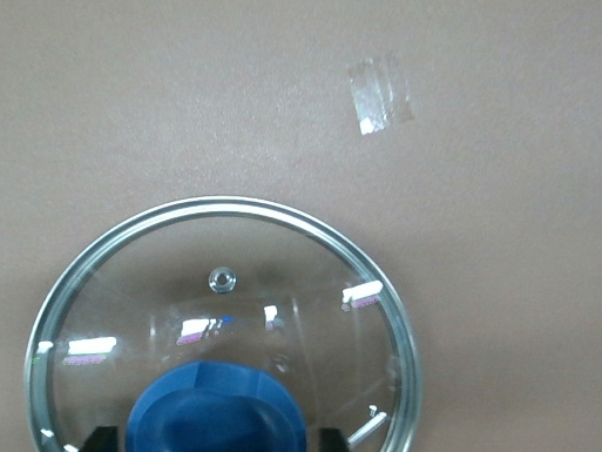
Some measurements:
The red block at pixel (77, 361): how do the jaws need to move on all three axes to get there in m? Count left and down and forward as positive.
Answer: can't see any red block
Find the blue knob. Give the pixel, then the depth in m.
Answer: (217, 439), 0.163 m
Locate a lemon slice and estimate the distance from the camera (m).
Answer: no lemon slice visible
